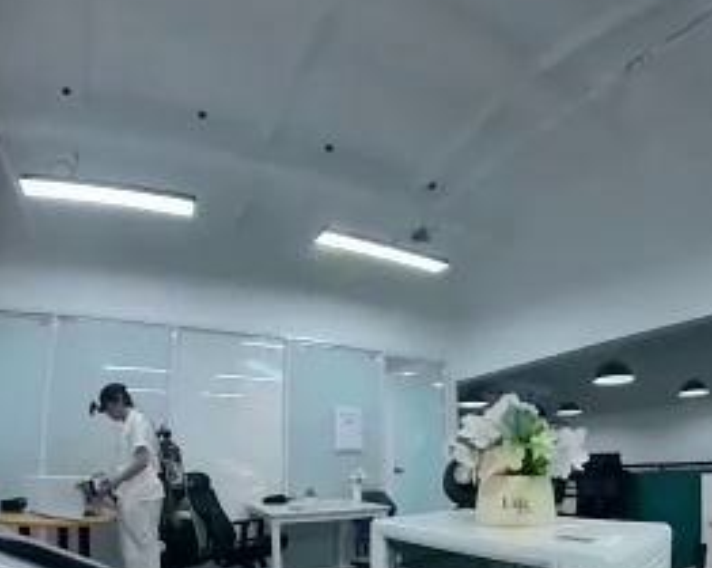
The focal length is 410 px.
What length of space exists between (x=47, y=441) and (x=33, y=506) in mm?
933

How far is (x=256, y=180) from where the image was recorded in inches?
152.80

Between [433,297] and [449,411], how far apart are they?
1.490 metres

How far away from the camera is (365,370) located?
4.579 meters

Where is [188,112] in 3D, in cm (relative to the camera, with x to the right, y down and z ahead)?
(-133.0, -144.5, 336.4)

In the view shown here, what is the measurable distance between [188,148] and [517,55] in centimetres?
257.0

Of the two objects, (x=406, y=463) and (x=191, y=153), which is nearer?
(x=191, y=153)

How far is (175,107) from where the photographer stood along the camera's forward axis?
3290 millimetres

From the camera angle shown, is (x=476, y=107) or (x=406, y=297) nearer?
(x=476, y=107)

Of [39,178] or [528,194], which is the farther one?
[528,194]

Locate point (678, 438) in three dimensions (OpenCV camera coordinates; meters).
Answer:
(3.460, 1.403, 3.469)

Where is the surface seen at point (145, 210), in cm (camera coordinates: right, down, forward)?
(-211.6, -83.2, 414.2)

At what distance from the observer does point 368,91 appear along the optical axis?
128.64 inches

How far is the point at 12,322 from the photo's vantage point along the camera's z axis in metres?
3.203

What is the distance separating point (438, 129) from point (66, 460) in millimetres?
4212

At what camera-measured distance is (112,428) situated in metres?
3.186

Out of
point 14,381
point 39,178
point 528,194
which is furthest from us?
point 528,194

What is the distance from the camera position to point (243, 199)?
4085mm

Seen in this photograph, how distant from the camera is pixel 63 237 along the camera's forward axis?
3718mm

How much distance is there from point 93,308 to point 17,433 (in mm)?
1313

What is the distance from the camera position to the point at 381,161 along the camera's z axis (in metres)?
3.970

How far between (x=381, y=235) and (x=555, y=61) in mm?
2429

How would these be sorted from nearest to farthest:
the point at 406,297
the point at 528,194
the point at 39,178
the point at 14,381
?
the point at 39,178, the point at 14,381, the point at 528,194, the point at 406,297
